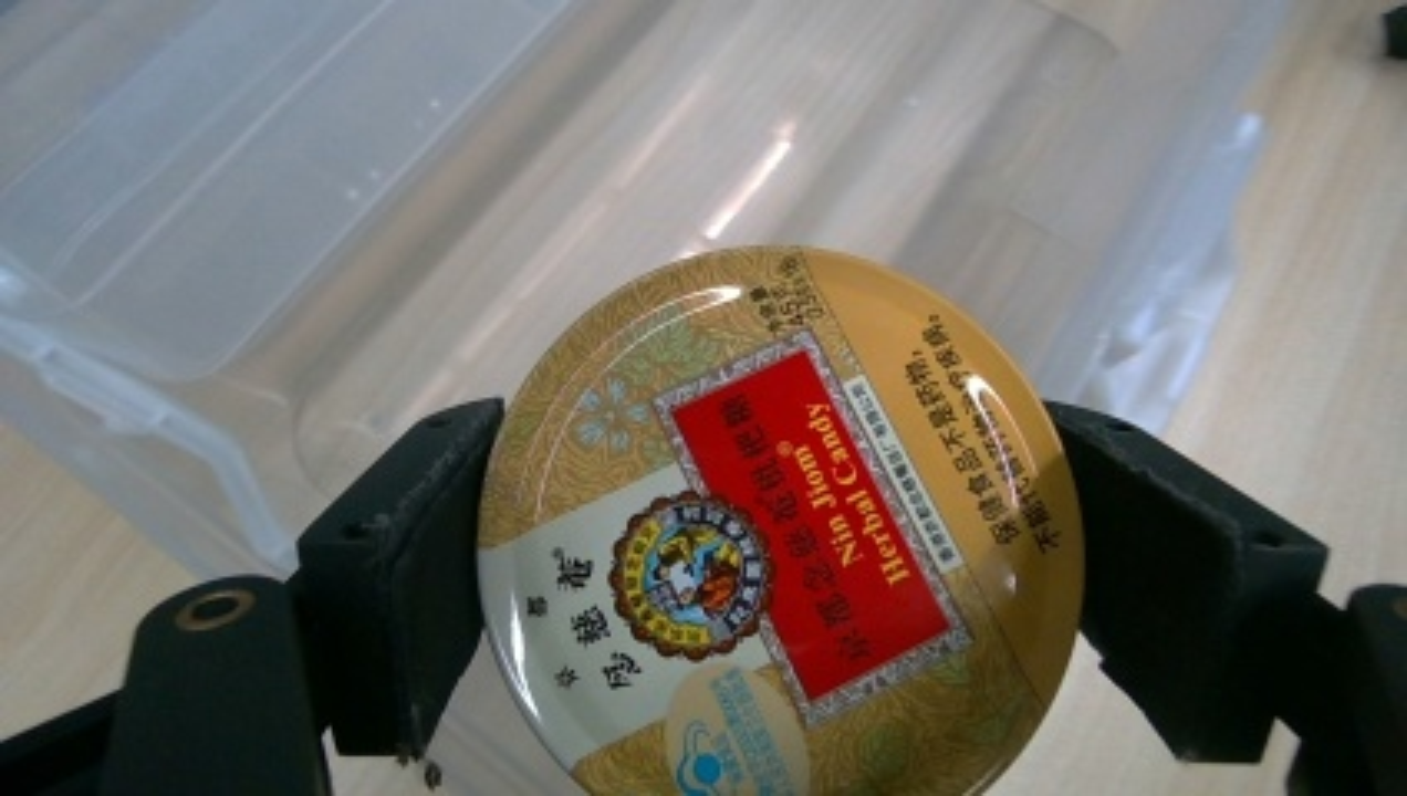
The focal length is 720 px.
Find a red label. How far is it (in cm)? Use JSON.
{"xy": [764, 429], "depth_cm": 7.8}
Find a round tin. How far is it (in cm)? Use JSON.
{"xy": [784, 542], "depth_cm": 7.6}
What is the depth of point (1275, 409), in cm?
23.3
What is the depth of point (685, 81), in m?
0.27
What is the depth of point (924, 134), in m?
0.27
